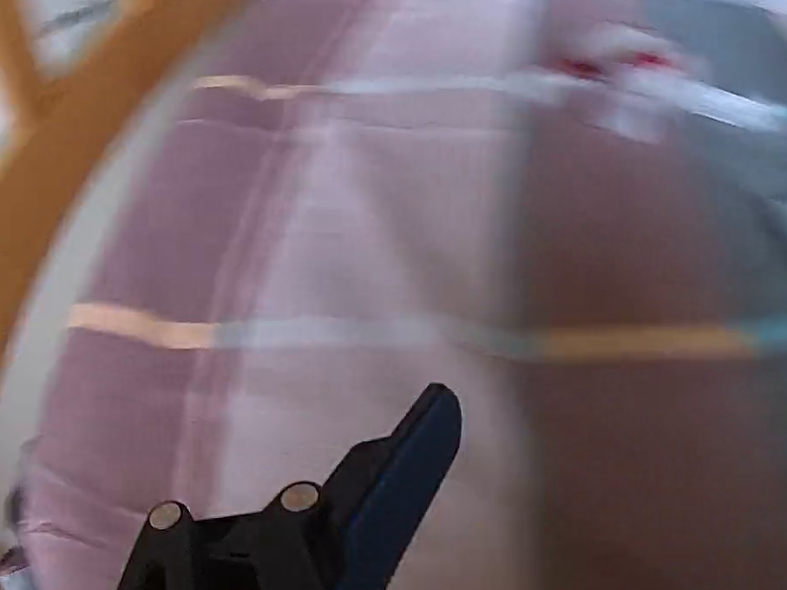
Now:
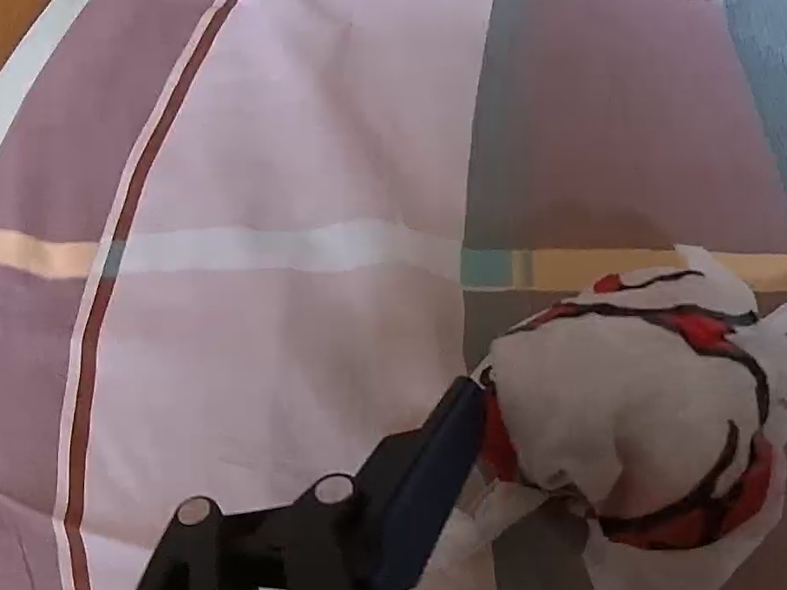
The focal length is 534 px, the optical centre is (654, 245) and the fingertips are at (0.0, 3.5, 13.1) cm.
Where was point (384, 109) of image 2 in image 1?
[432, 231]
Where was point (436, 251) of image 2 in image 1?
[483, 335]
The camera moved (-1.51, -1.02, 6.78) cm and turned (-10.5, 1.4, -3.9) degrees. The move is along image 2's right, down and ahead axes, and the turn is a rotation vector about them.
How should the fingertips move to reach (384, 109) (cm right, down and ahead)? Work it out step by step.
In image 1: (432, 231)
Lens distortion: too large to triangulate
Depth ~ 17.9 cm
Right of the camera ~ -10.2 cm
Down from the camera ~ -5.1 cm
From the fingertips = (right, down, depth) - fingertips = (-10.2, -5.1, 17.9) - (0.0, 3.5, 13.1) = (-10.2, -8.6, 4.8) cm
Between the fingers? no
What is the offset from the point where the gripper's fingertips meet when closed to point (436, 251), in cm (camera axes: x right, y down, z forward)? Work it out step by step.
In image 1: (483, 335)
Lens distortion: too large to triangulate
Depth ~ 15.9 cm
Right of the camera ~ -6.9 cm
Down from the camera ~ 0.2 cm
From the fingertips = (right, down, depth) - fingertips = (-6.9, 0.2, 15.9) - (0.0, 3.5, 13.1) = (-6.9, -3.3, 2.8) cm
Between the fingers? no
